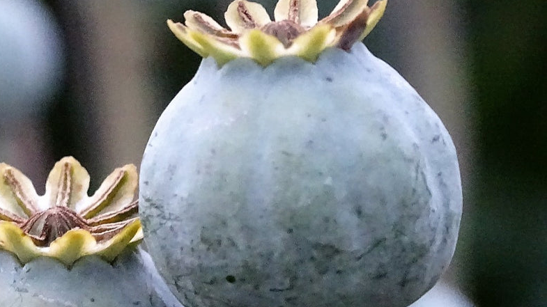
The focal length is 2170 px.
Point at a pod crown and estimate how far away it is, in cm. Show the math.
Position in the image: (280, 30)
Edge pixels: (173, 34), (381, 16)
Span in the image = sqrt((381 - 173)^2 + (34 - 16)^2) = 209 px
True span ≈ 2.7 cm
Depth = focal length * true span / span in the image = 2170 * 2.7 / 209 = 28.0 cm
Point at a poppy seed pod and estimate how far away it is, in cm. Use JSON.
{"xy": [297, 184], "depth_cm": 27.7}
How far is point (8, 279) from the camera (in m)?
0.304
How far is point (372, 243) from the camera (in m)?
0.280
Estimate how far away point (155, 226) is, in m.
0.286
